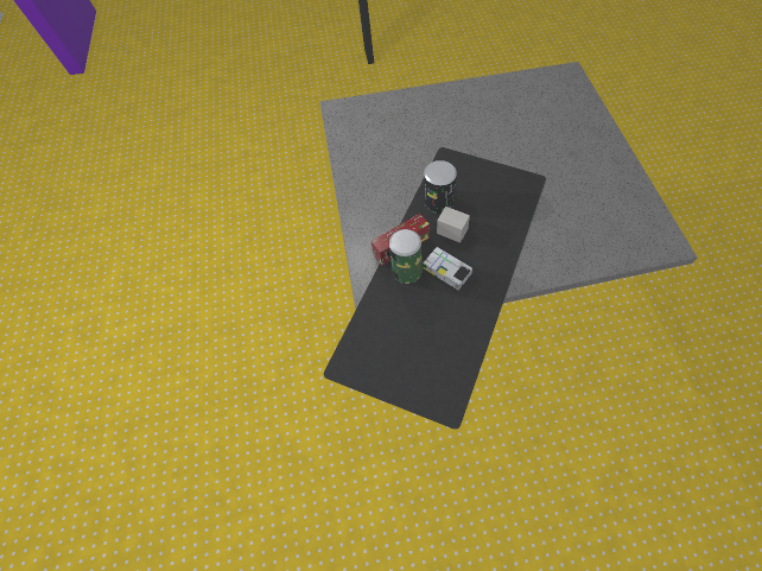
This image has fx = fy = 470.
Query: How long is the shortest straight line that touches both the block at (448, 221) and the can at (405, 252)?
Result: 9 centimeters
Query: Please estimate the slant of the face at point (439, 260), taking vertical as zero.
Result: 90°
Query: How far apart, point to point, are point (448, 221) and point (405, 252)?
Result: 17 centimeters
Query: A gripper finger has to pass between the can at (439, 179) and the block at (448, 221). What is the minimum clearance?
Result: 2 centimeters
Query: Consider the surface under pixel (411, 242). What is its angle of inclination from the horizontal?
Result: 1°
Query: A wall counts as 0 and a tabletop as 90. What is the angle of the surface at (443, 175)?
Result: 89°
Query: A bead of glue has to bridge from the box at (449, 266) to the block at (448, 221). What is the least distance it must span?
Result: 5 centimeters
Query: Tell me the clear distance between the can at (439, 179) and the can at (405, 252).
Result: 14 centimeters
